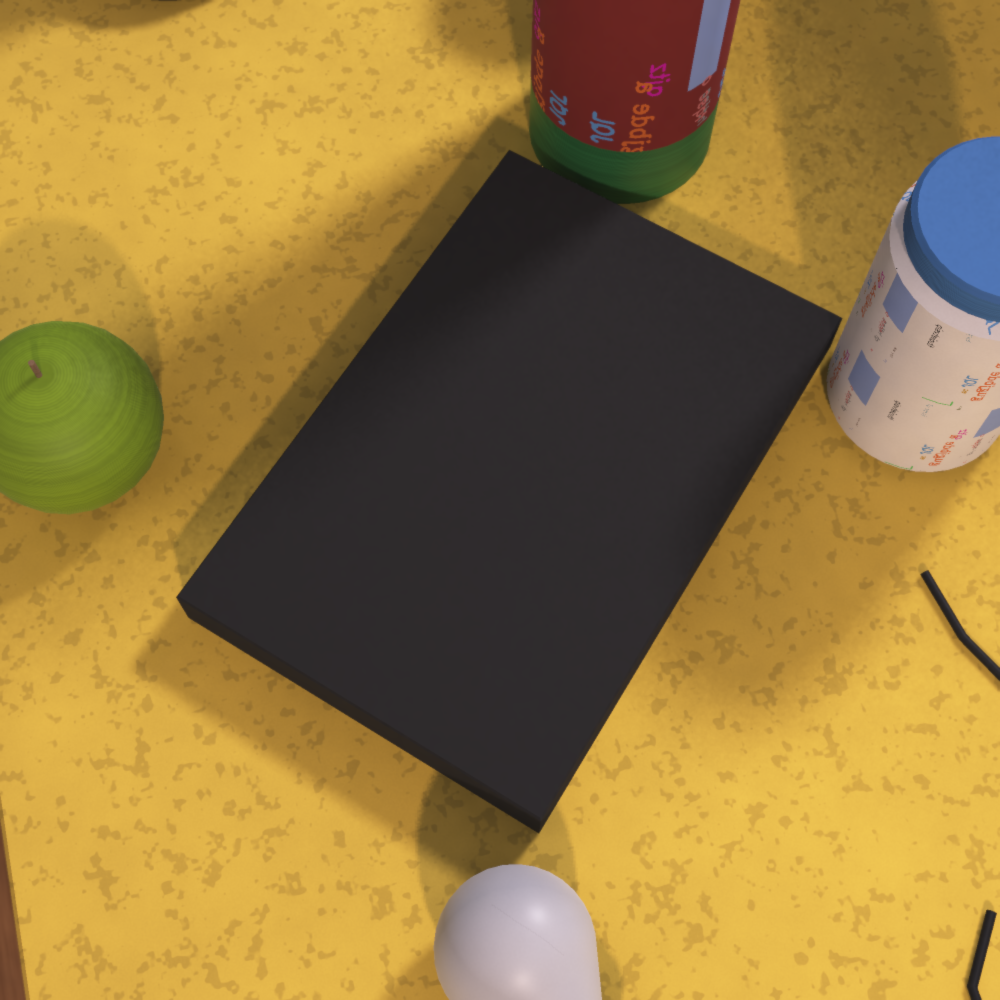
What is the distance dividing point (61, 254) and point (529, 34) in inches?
9.99

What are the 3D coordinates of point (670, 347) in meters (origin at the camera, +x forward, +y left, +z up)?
(0.627, -0.073, 0.066)

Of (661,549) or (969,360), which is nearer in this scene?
(969,360)

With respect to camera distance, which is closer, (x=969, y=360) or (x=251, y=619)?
(x=969, y=360)

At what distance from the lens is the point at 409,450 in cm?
60.7

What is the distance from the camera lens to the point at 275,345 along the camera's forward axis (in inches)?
25.89

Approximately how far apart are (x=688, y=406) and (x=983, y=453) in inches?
5.30

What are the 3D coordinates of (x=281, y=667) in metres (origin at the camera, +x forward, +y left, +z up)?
(0.581, 0.087, -0.067)

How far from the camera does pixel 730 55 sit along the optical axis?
28.47 inches

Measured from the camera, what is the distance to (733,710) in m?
0.591

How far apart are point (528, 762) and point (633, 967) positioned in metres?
0.087

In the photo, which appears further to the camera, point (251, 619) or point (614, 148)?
point (614, 148)

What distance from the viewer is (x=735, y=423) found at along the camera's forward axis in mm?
612

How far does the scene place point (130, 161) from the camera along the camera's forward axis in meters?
0.698

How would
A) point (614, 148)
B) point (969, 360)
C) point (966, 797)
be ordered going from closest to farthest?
1. point (969, 360)
2. point (966, 797)
3. point (614, 148)

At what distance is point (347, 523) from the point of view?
0.594 m

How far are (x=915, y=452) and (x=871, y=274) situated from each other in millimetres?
86

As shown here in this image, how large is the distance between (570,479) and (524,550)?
37mm

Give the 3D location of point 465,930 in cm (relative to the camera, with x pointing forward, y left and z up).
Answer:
(50.5, 1.2, -14.9)

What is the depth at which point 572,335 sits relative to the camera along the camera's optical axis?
62.9 centimetres

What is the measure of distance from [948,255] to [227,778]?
33.8cm

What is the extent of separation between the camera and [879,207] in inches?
27.07

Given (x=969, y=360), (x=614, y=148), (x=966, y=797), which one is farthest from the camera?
(x=614, y=148)
